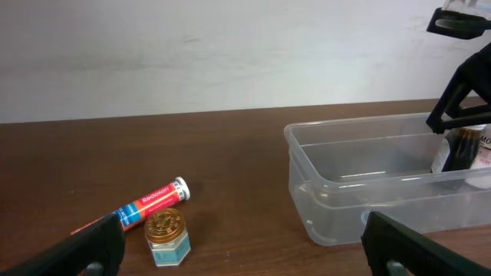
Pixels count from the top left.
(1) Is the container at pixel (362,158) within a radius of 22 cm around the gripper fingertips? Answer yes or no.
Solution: no
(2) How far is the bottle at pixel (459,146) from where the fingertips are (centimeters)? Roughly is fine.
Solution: 35
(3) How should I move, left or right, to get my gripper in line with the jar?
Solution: left
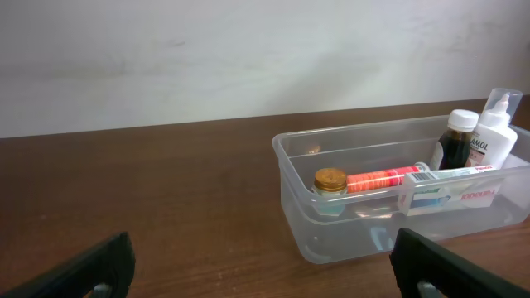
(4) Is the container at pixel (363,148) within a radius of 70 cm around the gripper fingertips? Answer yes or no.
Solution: yes
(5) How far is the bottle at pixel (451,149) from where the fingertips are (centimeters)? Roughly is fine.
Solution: 36
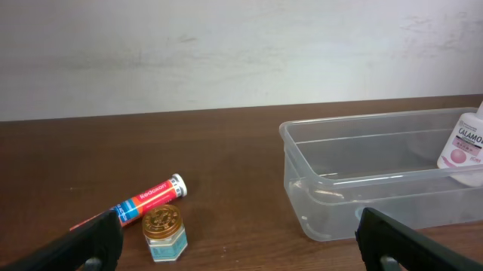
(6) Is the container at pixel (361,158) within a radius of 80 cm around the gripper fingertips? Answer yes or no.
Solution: yes
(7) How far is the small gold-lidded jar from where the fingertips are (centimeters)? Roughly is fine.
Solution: 18
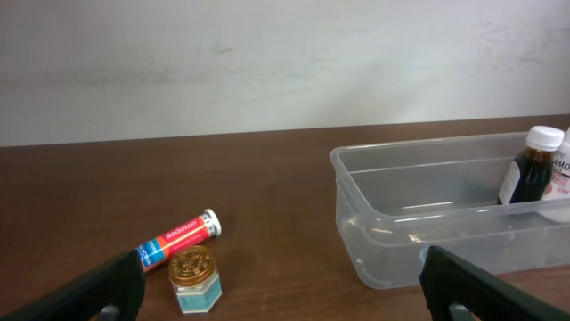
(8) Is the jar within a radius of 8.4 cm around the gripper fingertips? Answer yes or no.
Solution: no
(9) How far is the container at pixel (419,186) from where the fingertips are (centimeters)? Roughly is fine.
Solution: 32
